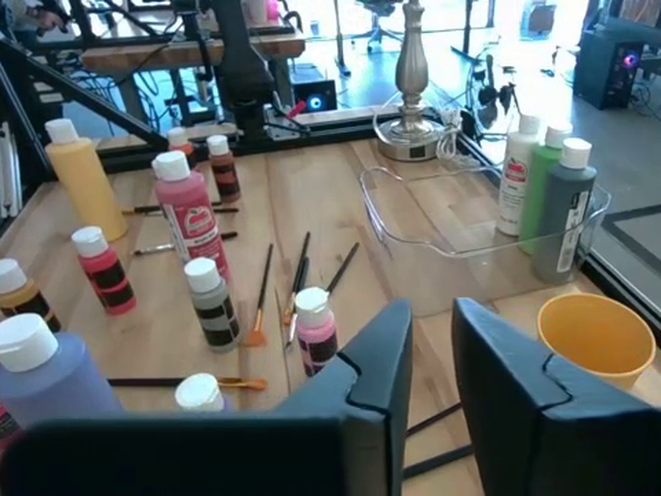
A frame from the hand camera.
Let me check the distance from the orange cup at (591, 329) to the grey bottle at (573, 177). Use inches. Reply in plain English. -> In the real scene, the orange cup at (591, 329) and the grey bottle at (573, 177) are separated by 6.5 inches, point to point.
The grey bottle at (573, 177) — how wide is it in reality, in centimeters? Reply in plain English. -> The physical width of the grey bottle at (573, 177) comes out to 4.5 centimeters.
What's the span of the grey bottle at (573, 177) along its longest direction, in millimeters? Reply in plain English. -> Measured end to end, the grey bottle at (573, 177) is approximately 163 millimeters.
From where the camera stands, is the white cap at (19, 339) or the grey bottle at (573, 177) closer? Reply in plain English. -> The nearer to the camera, of the white cap at (19, 339) and the grey bottle at (573, 177), is the white cap.
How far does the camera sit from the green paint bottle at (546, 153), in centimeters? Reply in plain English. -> The camera is separated from the green paint bottle at (546, 153) by 48.8 centimeters.
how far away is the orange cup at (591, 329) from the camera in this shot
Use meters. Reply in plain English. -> Measured from the camera, the orange cup at (591, 329) is 0.359 meters away.
